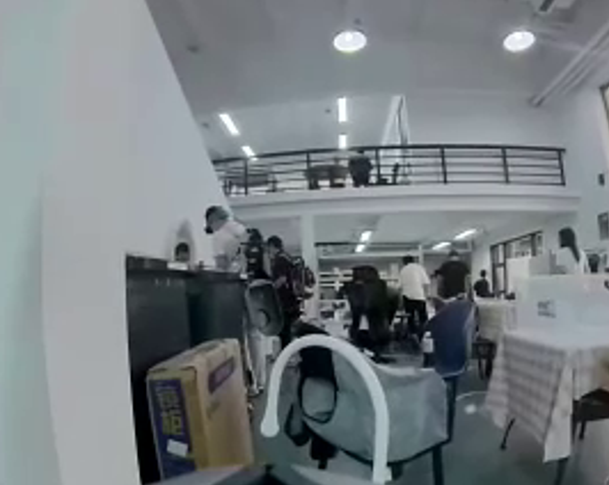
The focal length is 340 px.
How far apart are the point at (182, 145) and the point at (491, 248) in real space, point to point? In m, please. Around 7.052 metres, point to point.
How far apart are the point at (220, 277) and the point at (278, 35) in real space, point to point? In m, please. Around 5.790 metres, point to point.
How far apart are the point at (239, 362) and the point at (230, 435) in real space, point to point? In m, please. Around 0.380 metres, point to point.
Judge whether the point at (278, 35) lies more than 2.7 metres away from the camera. Yep
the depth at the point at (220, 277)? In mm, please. 1854 millimetres or so.
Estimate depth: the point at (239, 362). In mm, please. Somewhere near 1472 millimetres.
